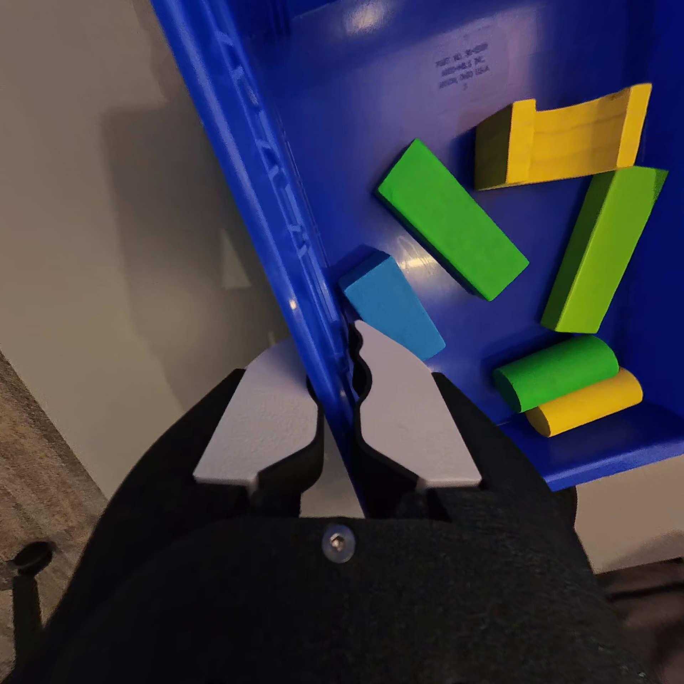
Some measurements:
Comparing how far the spot at pixel 84,505 and the light blue block near 392,311 are from the camera, the farther is the spot at pixel 84,505.
Comparing how far the yellow cylinder near 588,403 and the pale table near 110,222 are from the camera, the farther is the yellow cylinder.
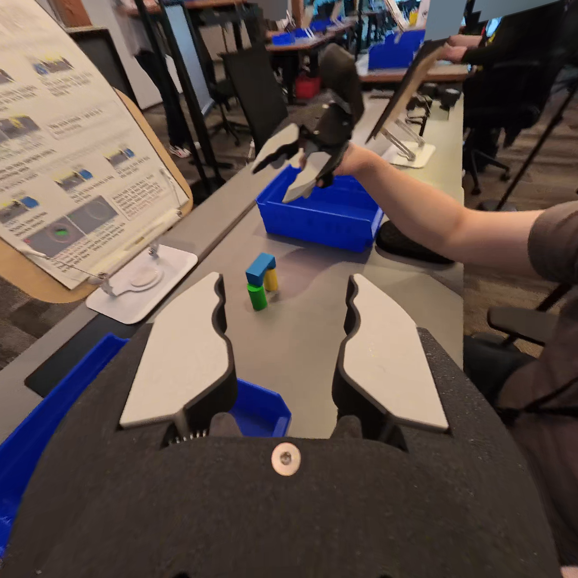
Comparing how far the spot at pixel 415,4 and the spot at pixel 36,51 are from the camera, the farther is the spot at pixel 415,4.
Comparing how far the table near 300,359 and the spot at pixel 100,15 are from the camera, the farther is the spot at pixel 100,15.
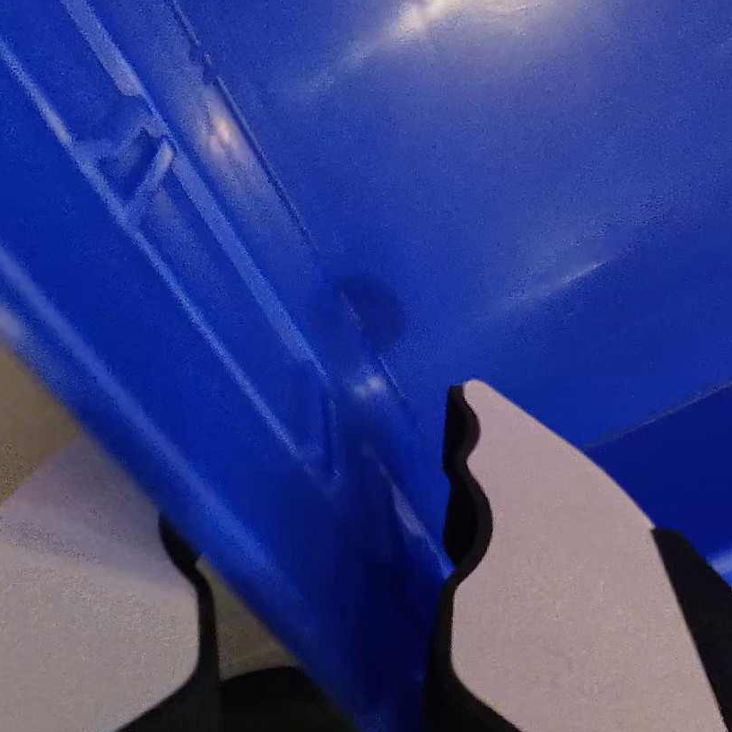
Comparing how far the spot at pixel 631,23 and the spot at pixel 149,625 are from the camera, the farther is the spot at pixel 631,23.
Comparing how far the spot at pixel 349,193 and the spot at pixel 111,22 are from the camera, the farther is the spot at pixel 349,193.
